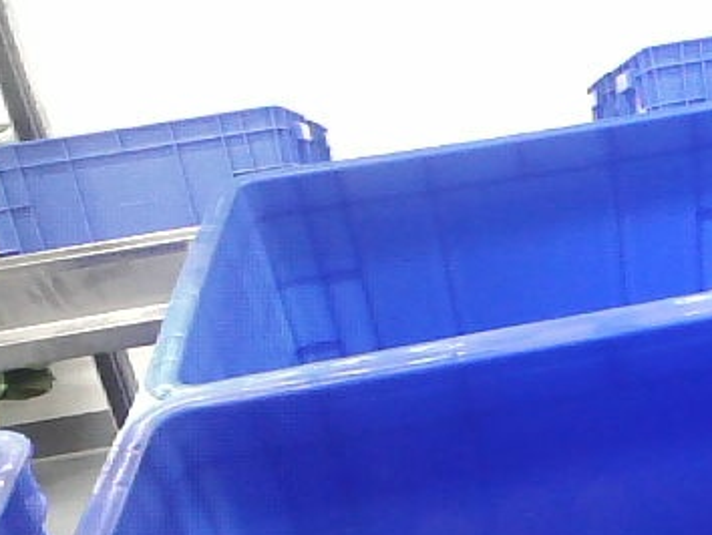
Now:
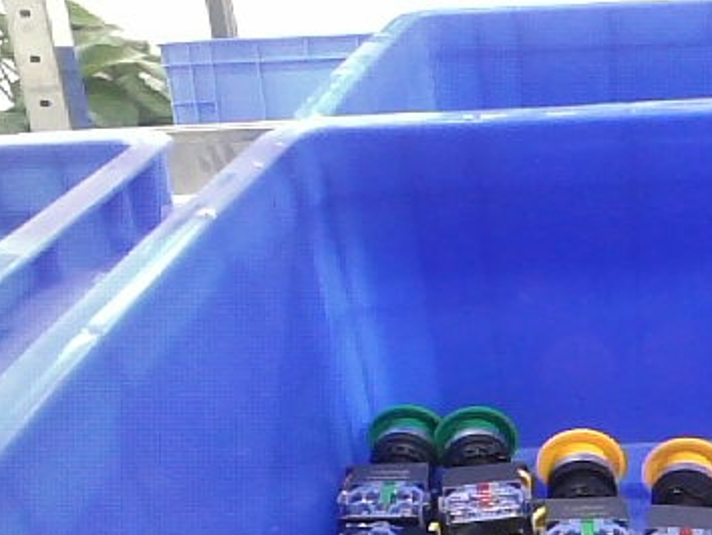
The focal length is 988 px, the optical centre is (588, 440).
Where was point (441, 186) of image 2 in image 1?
[294, 440]
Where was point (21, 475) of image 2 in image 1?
out of view
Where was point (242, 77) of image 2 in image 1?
[55, 177]
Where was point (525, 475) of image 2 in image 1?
out of view
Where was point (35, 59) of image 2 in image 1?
out of view
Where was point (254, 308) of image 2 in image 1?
out of view
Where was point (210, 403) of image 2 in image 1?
out of view
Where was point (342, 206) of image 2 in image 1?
[203, 471]
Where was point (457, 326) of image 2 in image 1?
out of view
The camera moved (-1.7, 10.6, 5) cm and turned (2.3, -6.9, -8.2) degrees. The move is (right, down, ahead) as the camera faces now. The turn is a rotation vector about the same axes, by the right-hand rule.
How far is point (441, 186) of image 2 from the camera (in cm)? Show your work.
Match in image 1: (294, 440)
Lens distortion: small
With the camera's turn undone = (294, 440) rotated by (-2.3, 6.9, 8.2) degrees = (419, 447)
Parallax in y = 447 - 186 = 261 px
Pixels from centre = 447 - 440 = 7 px
Depth = (focal length * move down - pixels from centre * move ahead) / parallax = (988 * 10.6 - 7 * 5) / 261 = (10472.8 - 35) / 261 = 10437.8 / 261 = 40.0 cm
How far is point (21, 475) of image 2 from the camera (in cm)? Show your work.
Match in image 1: out of view, so can't triangulate
Depth by eye: about 19.8 cm
